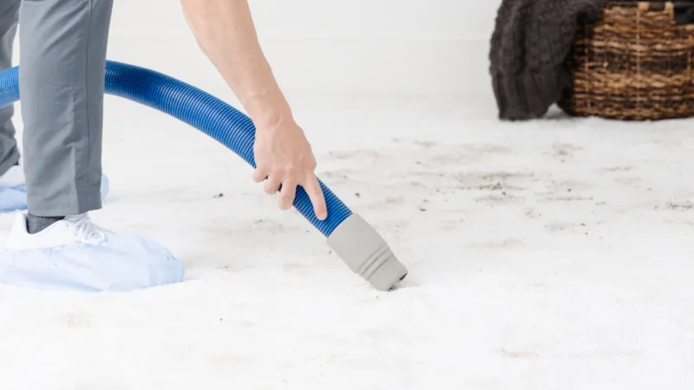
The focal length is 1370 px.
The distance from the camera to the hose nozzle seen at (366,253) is 2.00 metres.
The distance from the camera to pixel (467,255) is 2.21 metres.
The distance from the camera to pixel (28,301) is 2.00 metres.
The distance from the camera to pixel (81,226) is 2.07 metres.
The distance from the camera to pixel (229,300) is 2.00 metres.
